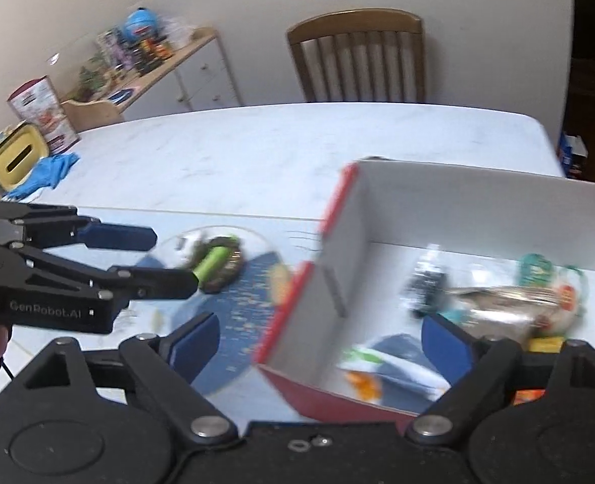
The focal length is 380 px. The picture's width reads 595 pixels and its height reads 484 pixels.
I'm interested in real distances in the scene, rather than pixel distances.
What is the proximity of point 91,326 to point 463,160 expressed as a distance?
1.563ft

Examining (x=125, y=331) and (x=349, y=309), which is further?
(x=125, y=331)

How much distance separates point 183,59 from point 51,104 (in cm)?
49.4

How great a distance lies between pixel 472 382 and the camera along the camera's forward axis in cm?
6.9

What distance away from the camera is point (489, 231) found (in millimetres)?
334

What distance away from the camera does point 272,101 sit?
4.849 ft

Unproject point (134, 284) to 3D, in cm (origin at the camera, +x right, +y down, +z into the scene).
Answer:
(-8.5, 2.2, 18.2)

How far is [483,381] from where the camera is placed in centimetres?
6.9

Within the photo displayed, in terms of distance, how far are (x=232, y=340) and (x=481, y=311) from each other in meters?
0.241

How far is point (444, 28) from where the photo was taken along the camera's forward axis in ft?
3.380

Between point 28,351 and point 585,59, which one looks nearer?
point 28,351

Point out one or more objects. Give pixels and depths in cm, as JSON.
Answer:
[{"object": "silver foil pouch", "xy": [497, 304], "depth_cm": 25.4}, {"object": "green cylinder", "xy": [211, 264], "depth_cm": 42.7}, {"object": "wooden chair", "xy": [359, 54], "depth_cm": 116.5}, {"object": "dark packet", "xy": [425, 284], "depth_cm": 31.3}]

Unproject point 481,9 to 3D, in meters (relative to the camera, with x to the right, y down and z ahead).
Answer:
(0.578, -0.747, 0.934)

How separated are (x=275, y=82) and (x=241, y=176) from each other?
38.87 inches

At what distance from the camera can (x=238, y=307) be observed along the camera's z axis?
40.0cm

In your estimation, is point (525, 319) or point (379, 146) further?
point (379, 146)

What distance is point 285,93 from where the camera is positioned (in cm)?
142.6

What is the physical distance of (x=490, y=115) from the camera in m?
0.529
